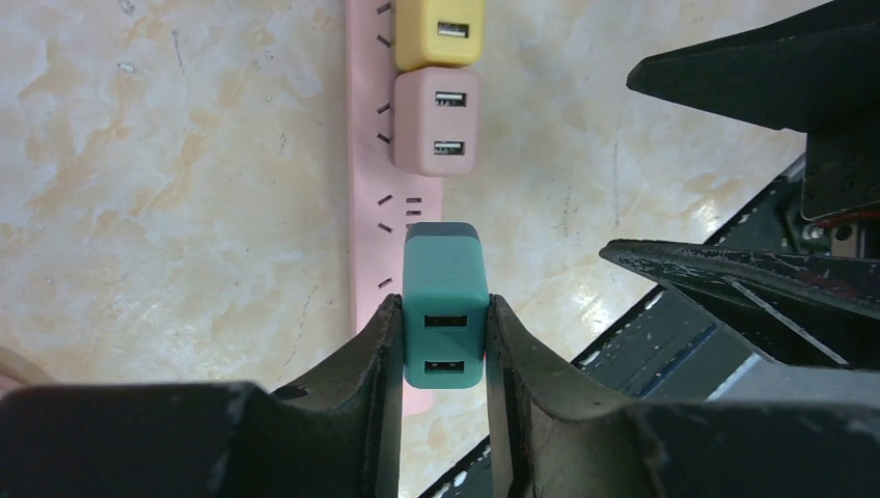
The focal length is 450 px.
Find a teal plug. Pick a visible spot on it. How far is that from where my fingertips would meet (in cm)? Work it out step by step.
Where the fingertips would meet: at (447, 307), depth ≈ 14.9 cm
Teal plug: at (444, 270), depth ≈ 13.7 cm
Forward = object depth − fingertip depth = 13.7 − 14.9 = -1.2 cm
Right of the fingertips ≈ -0.1 cm
Down from the fingertips ≈ -1.3 cm
Total distance = √(forward² + right² + down²) = √((-1.2)² + (-0.1)² + (-1.3)²) = 1.8 cm
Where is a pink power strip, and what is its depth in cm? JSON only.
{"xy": [395, 197], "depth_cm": 21.6}
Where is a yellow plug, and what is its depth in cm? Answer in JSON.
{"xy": [438, 36], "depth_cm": 16.1}
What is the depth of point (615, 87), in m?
0.27
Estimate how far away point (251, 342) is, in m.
0.24
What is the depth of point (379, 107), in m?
0.20
